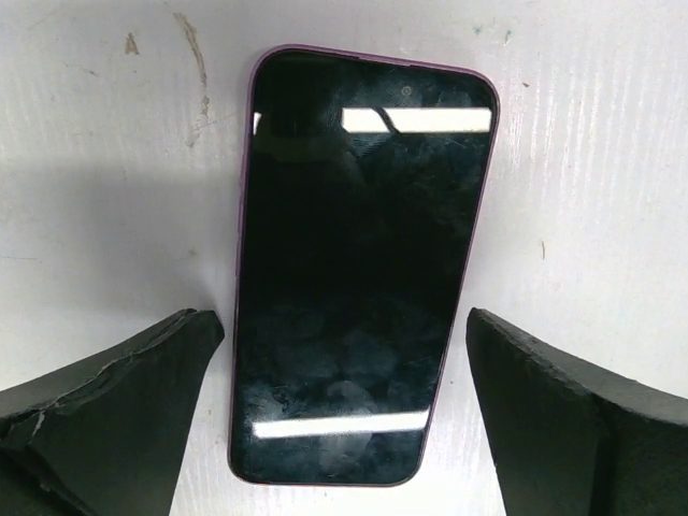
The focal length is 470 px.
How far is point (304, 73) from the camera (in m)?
0.126
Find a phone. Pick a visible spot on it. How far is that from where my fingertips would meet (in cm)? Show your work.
Where the fingertips would meet: pixel (335, 321), depth ≈ 14.9 cm
Phone: pixel (362, 270), depth ≈ 14.8 cm
Ahead = object depth - fingertip depth = 14.8 - 14.9 = -0.1 cm
Right of the fingertips ≈ 0.9 cm
Down from the fingertips ≈ -1.6 cm
Total distance = √(ahead² + right² + down²) = √((-0.1)² + 0.9² + (-1.6)²) = 1.8 cm
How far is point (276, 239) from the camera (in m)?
0.141
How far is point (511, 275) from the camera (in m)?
0.162
